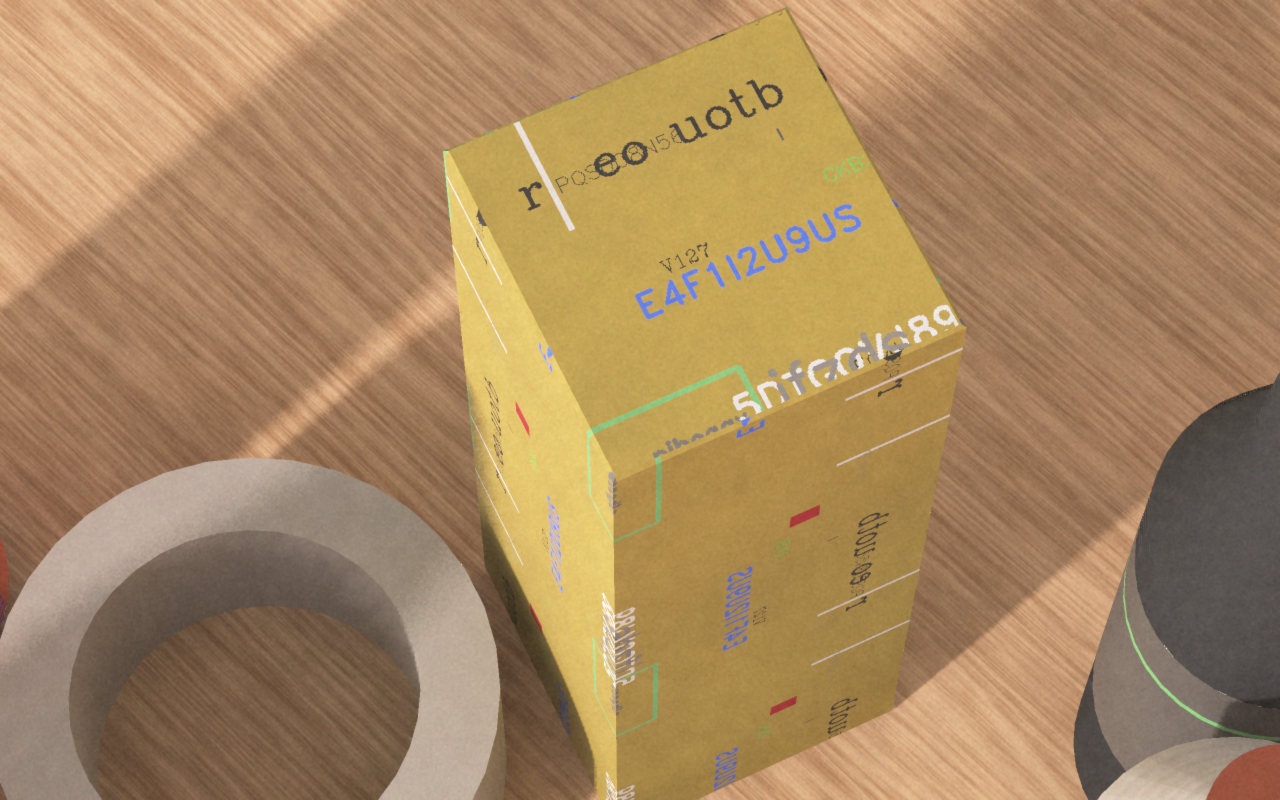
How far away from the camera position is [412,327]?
2.962 feet

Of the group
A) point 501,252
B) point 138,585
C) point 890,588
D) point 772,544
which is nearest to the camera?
point 501,252

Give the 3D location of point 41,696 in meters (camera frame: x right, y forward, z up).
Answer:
(-0.129, 0.815, -0.064)

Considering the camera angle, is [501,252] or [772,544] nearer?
[501,252]

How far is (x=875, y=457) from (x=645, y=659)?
73mm

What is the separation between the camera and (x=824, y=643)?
796 mm

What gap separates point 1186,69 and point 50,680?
0.320 m

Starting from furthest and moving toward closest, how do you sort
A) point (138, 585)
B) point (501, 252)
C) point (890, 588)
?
1. point (138, 585)
2. point (890, 588)
3. point (501, 252)

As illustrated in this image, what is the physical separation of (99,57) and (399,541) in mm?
174

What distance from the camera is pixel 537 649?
0.849 meters

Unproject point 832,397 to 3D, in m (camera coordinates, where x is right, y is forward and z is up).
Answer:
(0.034, 0.670, 0.000)

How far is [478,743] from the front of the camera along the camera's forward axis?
81.1 cm

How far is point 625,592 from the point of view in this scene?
2.332 feet

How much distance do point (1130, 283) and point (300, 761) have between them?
23.0cm

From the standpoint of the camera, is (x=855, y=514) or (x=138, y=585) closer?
(x=855, y=514)

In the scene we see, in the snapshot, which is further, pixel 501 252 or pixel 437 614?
pixel 437 614

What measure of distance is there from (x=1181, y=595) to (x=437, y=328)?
24.0cm

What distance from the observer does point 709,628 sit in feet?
2.467

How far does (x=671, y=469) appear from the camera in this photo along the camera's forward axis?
665mm

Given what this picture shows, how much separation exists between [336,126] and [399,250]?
0.037m

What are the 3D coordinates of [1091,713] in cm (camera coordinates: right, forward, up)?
(9.9, 82.9, -6.9)

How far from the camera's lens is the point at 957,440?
0.891 m

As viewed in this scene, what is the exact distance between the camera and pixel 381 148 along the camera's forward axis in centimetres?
92.2
